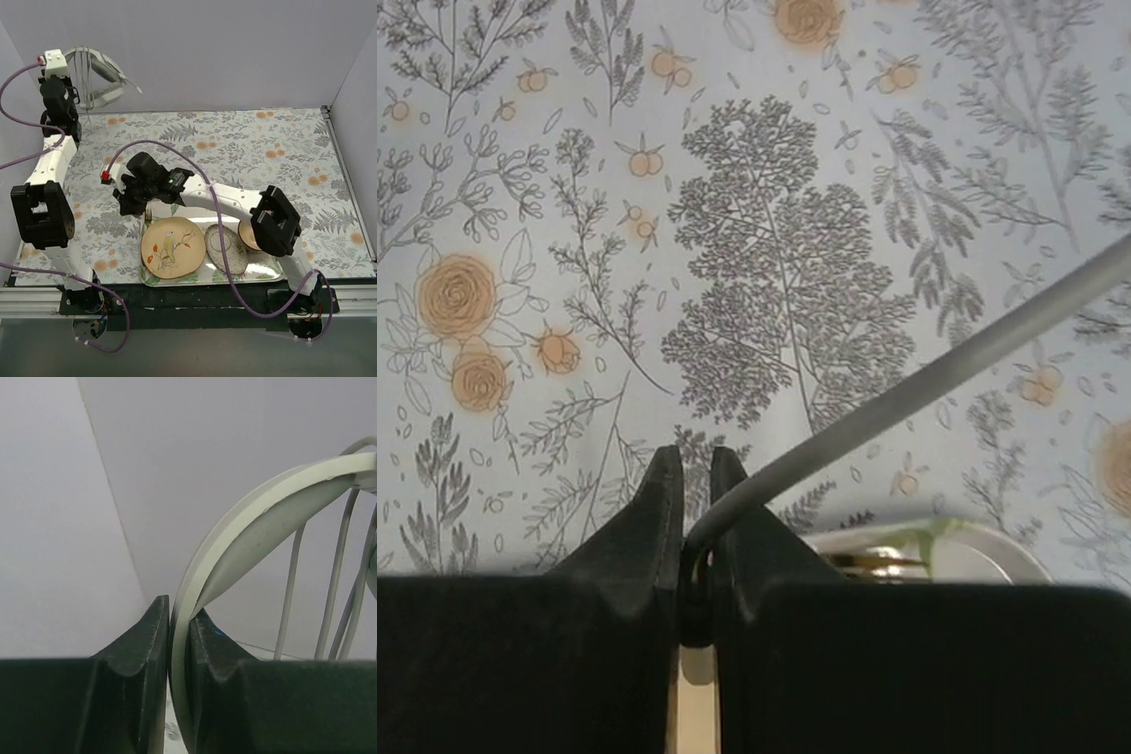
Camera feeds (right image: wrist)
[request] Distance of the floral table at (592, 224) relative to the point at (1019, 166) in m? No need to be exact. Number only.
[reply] 0.19
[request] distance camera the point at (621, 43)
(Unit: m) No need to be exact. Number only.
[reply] 0.29
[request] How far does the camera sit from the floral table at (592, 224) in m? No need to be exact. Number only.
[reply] 0.29
